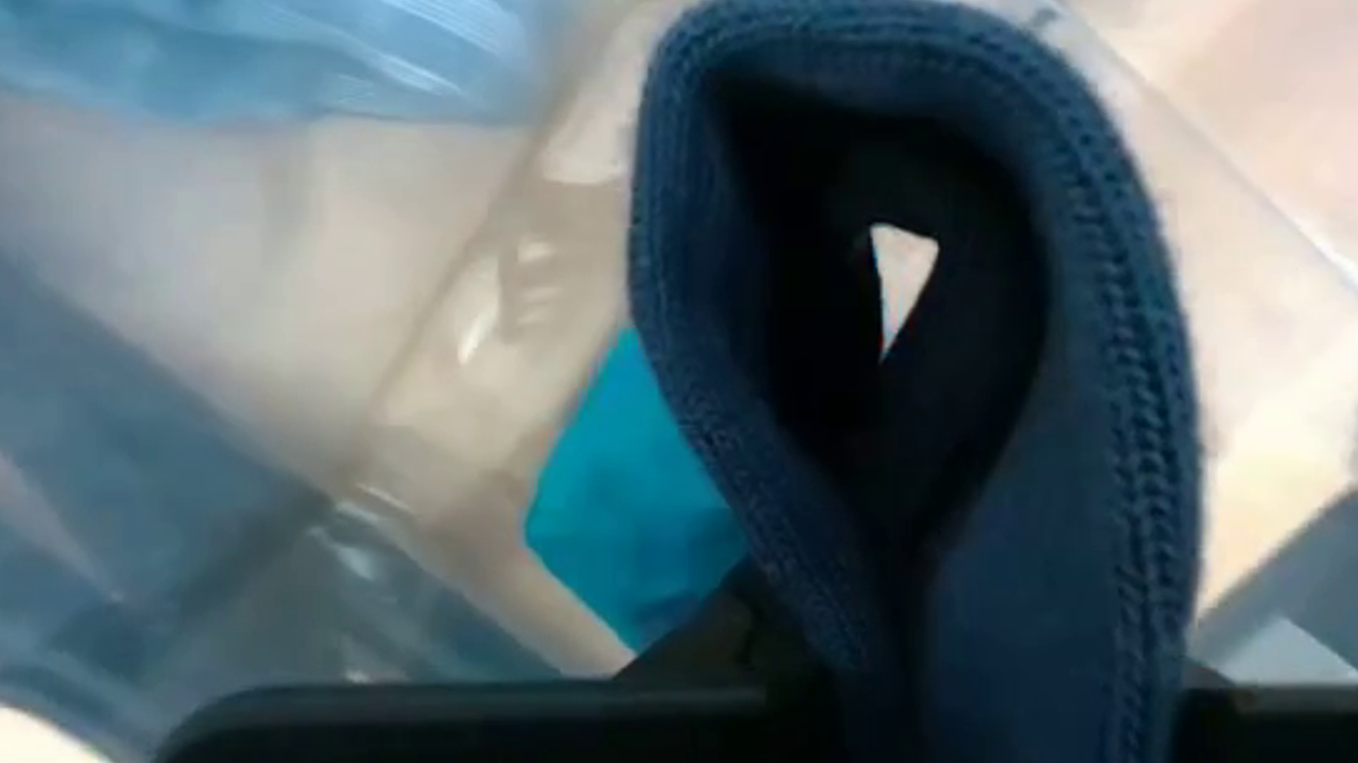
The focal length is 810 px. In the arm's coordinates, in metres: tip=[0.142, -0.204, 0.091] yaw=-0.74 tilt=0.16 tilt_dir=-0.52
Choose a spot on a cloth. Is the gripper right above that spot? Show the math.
Cloth: pixel (996, 679)
Where the gripper would land: (762, 316)
Gap right in the picture ≈ -0.003 m
Gap up in the picture ≈ 0.014 m, after correcting for the viewing angle (in raw pixels, the point is below the landing spot)
Picture right, in the arm's axes = (cos(yaw), sin(yaw)) = (cos(-0.74), sin(-0.74)) = (0.738, -0.674)
Picture up, in the arm's axes = (-sin(yaw), cos(yaw)) = (0.674, 0.738)
Move = gap right × picture right + gap up × picture up = -0.003 × (0.738, -0.674) + 0.014 × (0.674, 0.738) = (0.007, 0.012) m
Target = tip + move = (0.142, -0.204) + (0.007, 0.012) = (0.149, -0.192) m
Distance to move = √(0.007² + 0.012²) = 0.014 m
Lined up (within 0.02 m)? 0.014 < 0.02, so yes
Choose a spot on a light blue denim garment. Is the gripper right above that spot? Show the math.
Light blue denim garment: pixel (453, 16)
Where the gripper would land: (762, 316)
Gap right in the picture ≈ -0.067 m
Gap up in the picture ≈ 0.072 m
Picture right, in the arm's axes = (cos(yaw), sin(yaw)) = (cos(-0.74), sin(-0.74)) = (0.738, -0.674)
Picture up, in the arm's axes = (-sin(yaw), cos(yaw)) = (0.674, 0.738)
Move = gap right × picture right + gap up × picture up = -0.067 × (0.738, -0.674) + 0.072 × (0.674, 0.738) = (-0.001, 0.098) m
Target = tip + move = (0.142, -0.204) + (-0.001, 0.098) = (0.141, -0.106) m
Distance to move = √((-0.001)² + 0.098²) = 0.098 m
Lined up (within 0.02 m)? 0.098 ≥ 0.02, so no
